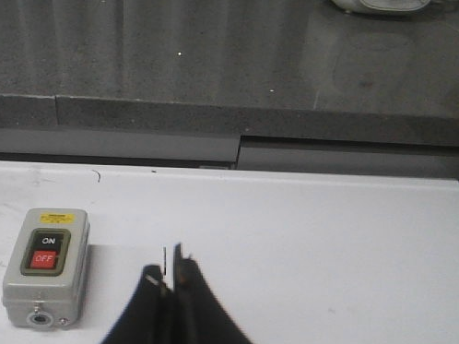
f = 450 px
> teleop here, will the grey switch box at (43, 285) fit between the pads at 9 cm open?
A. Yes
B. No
A. Yes
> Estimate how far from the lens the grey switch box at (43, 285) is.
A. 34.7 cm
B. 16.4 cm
A. 34.7 cm
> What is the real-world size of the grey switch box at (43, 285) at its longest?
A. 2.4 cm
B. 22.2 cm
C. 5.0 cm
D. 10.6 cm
D. 10.6 cm
